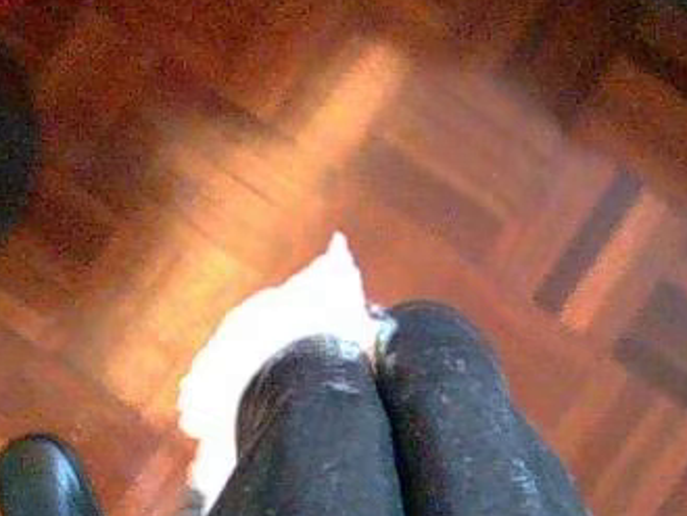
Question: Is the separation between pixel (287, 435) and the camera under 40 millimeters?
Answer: No.

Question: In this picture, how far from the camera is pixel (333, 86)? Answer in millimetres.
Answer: 681 millimeters.

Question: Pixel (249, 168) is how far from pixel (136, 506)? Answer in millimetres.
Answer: 287 millimeters.

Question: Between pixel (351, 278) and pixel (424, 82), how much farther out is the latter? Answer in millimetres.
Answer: 578 millimeters.

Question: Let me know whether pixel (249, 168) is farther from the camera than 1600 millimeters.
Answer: No.

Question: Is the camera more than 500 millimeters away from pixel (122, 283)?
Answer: Yes.

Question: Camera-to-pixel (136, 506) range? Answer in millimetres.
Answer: 666 millimeters.

